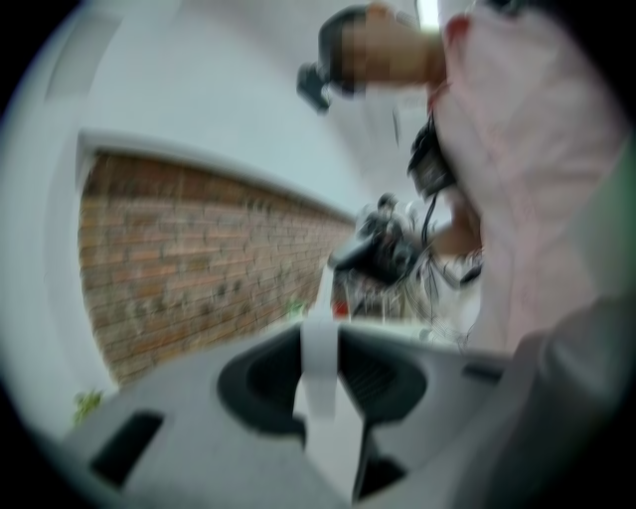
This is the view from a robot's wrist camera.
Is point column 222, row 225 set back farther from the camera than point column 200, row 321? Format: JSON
{"estimate": true}
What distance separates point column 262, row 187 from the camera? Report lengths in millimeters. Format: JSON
{"estimate_mm": 824}
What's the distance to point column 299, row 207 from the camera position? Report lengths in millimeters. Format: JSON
{"estimate_mm": 1146}
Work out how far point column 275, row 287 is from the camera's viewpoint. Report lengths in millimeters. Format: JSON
{"estimate_mm": 833}
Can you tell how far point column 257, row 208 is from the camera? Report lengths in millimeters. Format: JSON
{"estimate_mm": 786}
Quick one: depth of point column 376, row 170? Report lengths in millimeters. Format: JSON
{"estimate_mm": 3363}
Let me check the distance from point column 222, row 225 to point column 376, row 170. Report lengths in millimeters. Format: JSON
{"estimate_mm": 3904}
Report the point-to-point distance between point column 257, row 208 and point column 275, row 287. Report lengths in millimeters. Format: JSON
{"estimate_mm": 463}
